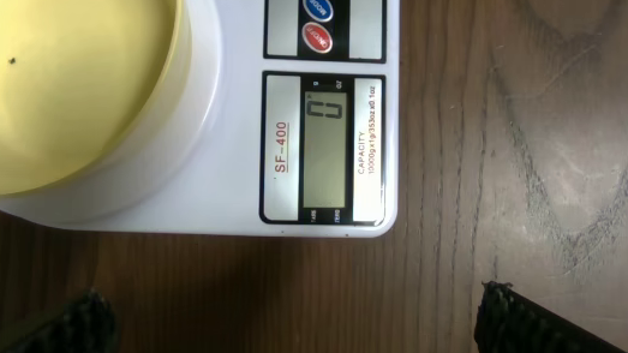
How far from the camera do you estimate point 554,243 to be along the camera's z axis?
188 millimetres

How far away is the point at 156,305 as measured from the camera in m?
0.191

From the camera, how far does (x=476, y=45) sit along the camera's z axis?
0.195 metres

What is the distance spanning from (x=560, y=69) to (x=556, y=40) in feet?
0.047

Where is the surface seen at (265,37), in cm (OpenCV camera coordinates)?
(-2.2, -6.3, 17.6)

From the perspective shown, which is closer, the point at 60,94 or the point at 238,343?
the point at 60,94

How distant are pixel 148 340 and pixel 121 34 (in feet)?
0.471

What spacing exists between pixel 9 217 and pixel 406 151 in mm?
205

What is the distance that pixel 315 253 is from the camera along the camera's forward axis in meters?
0.191

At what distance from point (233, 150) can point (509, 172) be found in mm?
131

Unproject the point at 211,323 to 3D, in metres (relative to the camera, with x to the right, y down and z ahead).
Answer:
(-0.050, 0.072, 0.189)

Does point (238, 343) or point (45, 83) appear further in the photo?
point (238, 343)

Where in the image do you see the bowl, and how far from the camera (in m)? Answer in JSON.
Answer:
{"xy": [30, 66], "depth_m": 0.152}

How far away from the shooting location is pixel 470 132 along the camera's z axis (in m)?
0.192

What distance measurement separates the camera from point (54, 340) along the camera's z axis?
0.075 m

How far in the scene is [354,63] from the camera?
0.587 feet

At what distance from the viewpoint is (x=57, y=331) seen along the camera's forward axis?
0.076 metres
